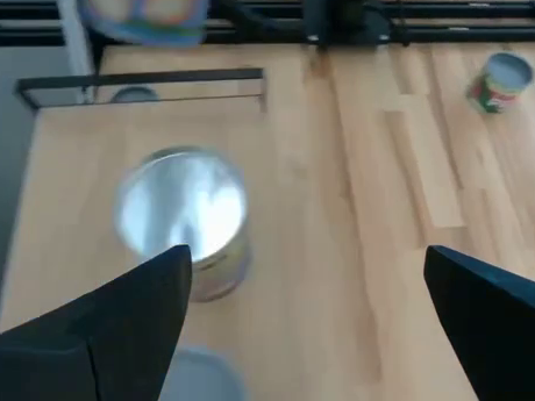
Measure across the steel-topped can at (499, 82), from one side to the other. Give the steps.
True span ~ 5.9 cm
Edges: (484, 67), (515, 98)
Apparent span = sqrt((515 - 484)**2 + (98 - 67)**2) = 44 px
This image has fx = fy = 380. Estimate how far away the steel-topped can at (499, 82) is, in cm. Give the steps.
Distance from the camera = focal length * true span / apparent span = 380 * 5.9 / 44 = 51.0 cm
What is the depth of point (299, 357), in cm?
38.5
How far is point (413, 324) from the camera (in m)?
0.406
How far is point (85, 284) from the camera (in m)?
0.264
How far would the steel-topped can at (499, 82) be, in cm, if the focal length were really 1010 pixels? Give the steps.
Distance from the camera = focal length * true span / apparent span = 1010 * 5.9 / 44 = 135.4 cm
